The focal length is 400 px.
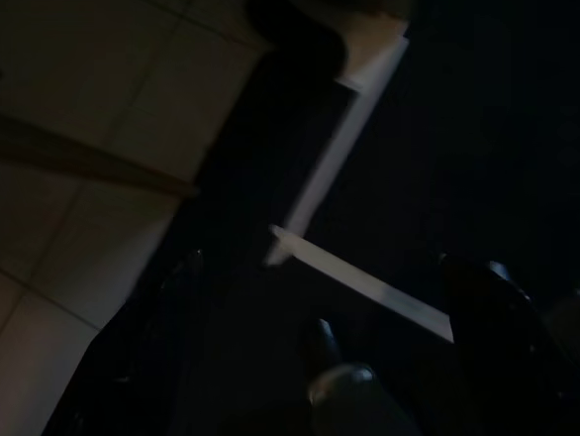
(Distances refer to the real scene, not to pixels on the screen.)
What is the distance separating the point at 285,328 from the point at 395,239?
214mm

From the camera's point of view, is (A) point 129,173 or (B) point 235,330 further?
(B) point 235,330

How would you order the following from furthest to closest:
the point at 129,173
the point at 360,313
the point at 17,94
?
the point at 17,94
the point at 360,313
the point at 129,173

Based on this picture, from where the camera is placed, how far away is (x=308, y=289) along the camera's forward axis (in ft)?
2.015

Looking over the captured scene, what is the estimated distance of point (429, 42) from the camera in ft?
2.092

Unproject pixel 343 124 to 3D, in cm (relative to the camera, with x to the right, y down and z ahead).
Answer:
(8.5, -14.7, 63.4)

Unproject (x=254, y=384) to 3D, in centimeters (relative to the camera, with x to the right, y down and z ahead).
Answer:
(-5.3, 25.0, 60.6)

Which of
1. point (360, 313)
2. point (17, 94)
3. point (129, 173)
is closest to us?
point (129, 173)

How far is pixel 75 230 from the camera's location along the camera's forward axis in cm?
67.0

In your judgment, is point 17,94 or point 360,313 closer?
point 360,313

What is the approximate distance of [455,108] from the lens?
0.623 m

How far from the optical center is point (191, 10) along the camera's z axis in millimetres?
682

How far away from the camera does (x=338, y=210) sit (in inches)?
24.44

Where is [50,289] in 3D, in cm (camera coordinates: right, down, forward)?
(-39.3, 11.8, 66.1)

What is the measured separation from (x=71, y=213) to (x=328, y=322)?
1.511 ft

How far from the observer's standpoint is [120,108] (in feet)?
2.268

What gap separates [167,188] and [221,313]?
0.207 m

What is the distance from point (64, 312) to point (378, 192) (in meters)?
0.538

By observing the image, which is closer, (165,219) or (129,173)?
(129,173)

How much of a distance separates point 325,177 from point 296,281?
0.166 metres

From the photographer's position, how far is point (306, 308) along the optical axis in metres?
0.612

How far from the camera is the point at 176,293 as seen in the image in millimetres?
88

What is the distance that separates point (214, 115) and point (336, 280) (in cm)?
32.8
